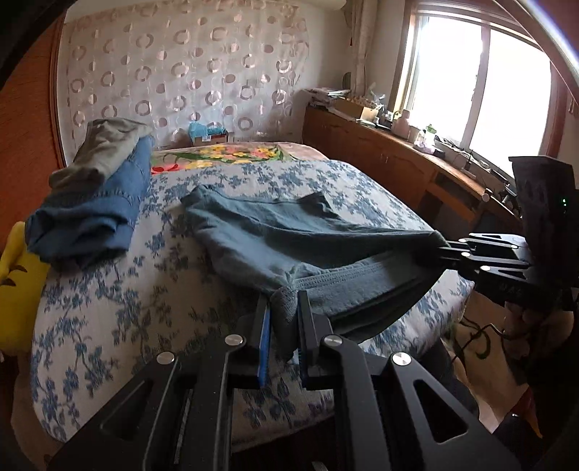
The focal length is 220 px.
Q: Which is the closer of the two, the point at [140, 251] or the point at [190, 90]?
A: The point at [140, 251].
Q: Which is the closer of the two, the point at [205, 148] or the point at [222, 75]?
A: The point at [205, 148].
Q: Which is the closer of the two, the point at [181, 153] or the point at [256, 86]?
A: The point at [181, 153].
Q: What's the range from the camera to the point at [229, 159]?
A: Around 111.1 cm.
